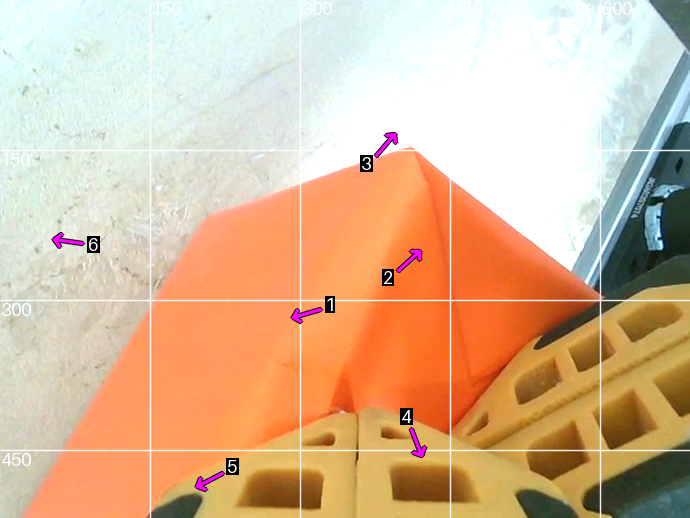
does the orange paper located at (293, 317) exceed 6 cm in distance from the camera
Yes
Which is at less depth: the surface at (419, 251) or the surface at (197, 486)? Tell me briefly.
The surface at (197, 486), I think.
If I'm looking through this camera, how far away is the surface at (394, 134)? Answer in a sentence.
I'd say 28.4 cm.
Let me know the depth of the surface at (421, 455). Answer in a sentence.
It's 7.3 cm away.
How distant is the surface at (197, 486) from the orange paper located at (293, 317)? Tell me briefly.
About 4.1 cm apart.
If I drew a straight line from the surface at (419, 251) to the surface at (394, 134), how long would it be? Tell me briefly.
About 19.4 cm apart.
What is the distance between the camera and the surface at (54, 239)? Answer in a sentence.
It's 20.2 cm away.
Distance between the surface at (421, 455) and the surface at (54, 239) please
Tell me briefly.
Looks like 18.4 cm.
